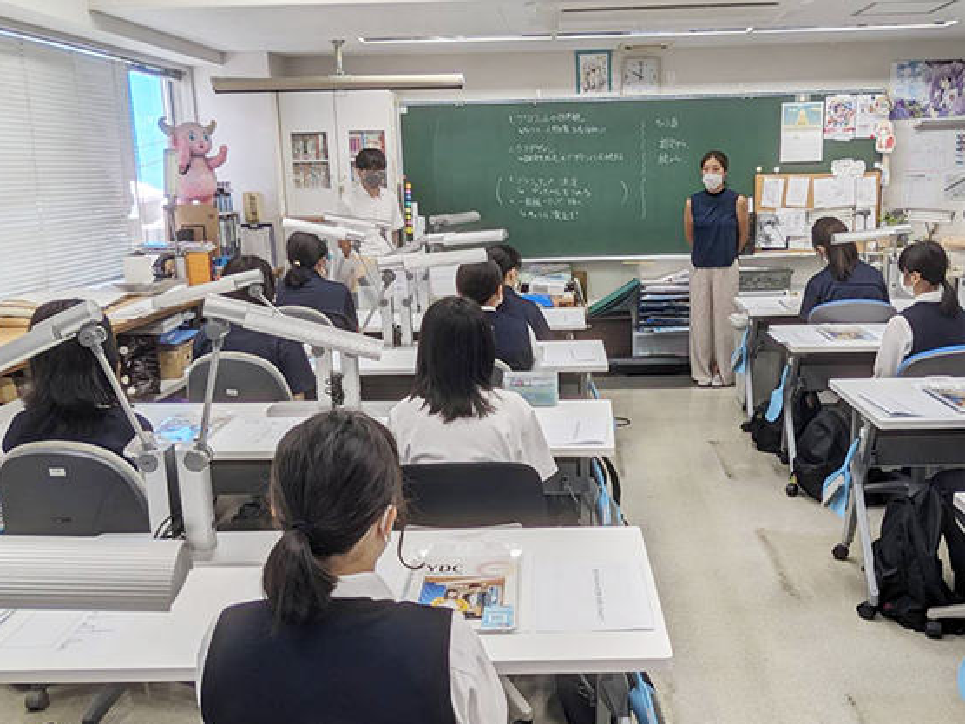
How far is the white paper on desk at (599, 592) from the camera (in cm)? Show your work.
Edges: (530, 596), (652, 593)
True size ≈ 23.6 cm
Apparent size = √((652 − 530)² + (596 − 593)²) = 122 px
Focal length ≈ 960 px
Distance = focal length × true size / apparent size = 960 × 23.6 / 122 = 185.7 cm
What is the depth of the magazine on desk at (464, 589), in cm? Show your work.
Edges: (406, 586), (520, 586)
True size ≈ 22.7 cm
Apparent size = 520 − 406 = 114 px
Distance = focal length × true size / apparent size = 960 × 22.7 / 114 = 191.2 cm
